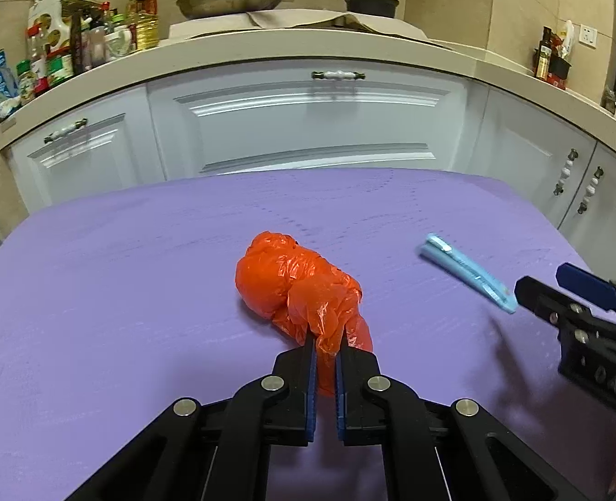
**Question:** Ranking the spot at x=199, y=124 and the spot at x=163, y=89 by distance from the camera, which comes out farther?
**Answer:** the spot at x=199, y=124

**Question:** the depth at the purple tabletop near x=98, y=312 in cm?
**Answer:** 16.6 cm

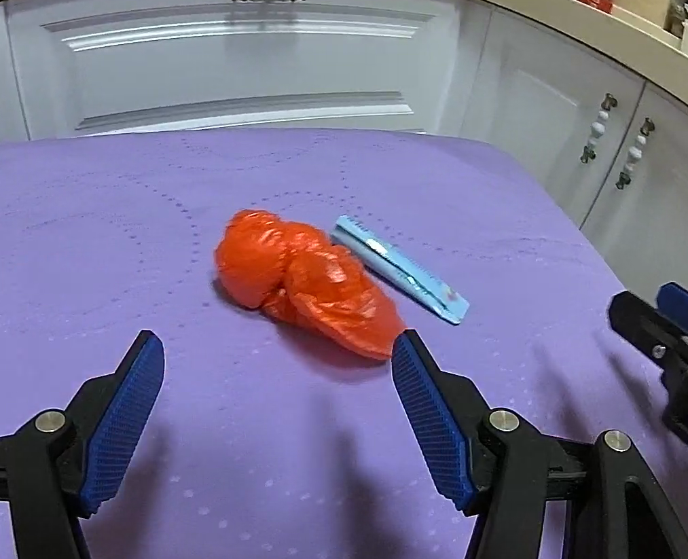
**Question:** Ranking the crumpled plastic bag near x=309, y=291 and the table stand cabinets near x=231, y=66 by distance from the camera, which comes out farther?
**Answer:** the table stand cabinets

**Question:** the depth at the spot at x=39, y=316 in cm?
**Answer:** 17.1 cm

